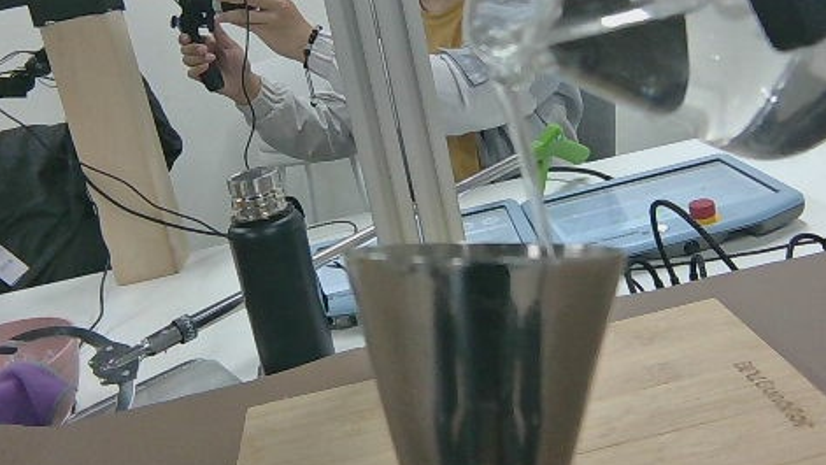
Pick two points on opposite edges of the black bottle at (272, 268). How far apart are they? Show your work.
True size ≈ 6.6 cm
Edges: (239, 276), (311, 260)
Size in the image = √((311 - 239)² + (276 - 260)²) = 74 px
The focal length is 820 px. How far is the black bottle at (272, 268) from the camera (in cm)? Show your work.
Distance = focal length × true size / size in the image = 820 × 6.6 / 74 = 73.1 cm
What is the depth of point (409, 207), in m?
0.574
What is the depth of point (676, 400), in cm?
45.8
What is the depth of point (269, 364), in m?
0.752
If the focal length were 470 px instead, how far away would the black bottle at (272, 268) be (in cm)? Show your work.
Distance = focal length × true size / size in the image = 470 × 6.6 / 74 = 41.9 cm
